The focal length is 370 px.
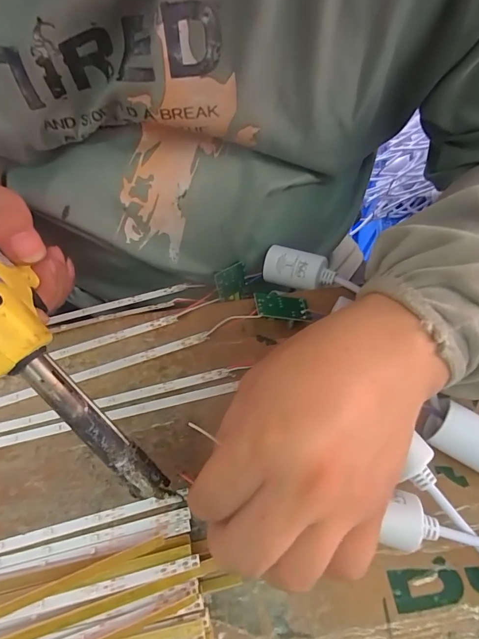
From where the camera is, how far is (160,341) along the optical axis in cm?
25.2

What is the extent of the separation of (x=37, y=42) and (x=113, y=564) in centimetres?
26.6

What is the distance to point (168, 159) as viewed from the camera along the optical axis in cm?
25.8

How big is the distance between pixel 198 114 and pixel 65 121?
0.289 feet

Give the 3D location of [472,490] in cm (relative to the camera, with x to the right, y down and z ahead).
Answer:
(13.3, 9.8, 21.5)

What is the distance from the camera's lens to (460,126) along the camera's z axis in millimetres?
251

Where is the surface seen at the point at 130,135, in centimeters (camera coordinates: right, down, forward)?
(-7.5, -12.6, 25.7)

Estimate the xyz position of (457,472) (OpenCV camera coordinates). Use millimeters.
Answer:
(127, 89, 219)

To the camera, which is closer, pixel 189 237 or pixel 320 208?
pixel 189 237

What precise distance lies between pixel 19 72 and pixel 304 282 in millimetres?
214

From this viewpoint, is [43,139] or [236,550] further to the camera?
[43,139]

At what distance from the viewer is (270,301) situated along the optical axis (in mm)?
254

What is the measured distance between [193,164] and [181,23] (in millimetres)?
80

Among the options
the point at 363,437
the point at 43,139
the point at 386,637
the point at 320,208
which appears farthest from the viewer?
the point at 320,208

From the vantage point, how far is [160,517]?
0.657 feet

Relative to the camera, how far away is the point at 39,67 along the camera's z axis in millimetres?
203

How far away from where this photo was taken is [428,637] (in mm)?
182

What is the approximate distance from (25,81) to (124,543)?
0.848 ft

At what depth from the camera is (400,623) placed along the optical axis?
0.184 metres

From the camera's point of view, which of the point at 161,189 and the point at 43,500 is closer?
the point at 43,500

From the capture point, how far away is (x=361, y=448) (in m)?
0.147

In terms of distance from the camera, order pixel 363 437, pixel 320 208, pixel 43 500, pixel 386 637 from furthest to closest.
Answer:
pixel 320 208 > pixel 43 500 > pixel 386 637 > pixel 363 437

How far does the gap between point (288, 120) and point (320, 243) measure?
123mm
